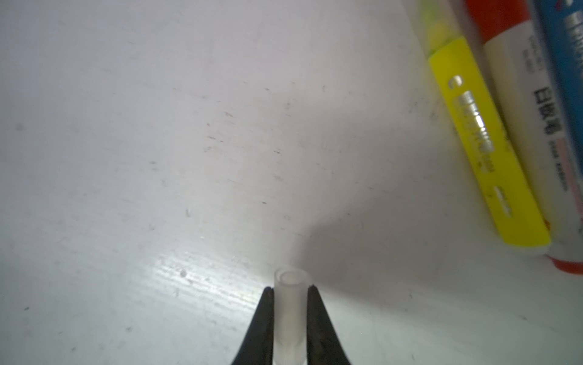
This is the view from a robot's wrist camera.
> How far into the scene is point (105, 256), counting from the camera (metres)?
0.122
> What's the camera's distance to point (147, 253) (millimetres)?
120
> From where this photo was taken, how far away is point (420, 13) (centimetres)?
10.1
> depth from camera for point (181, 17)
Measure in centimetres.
11.2
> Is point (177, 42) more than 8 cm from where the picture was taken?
Yes.
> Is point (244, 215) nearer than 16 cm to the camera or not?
Yes.
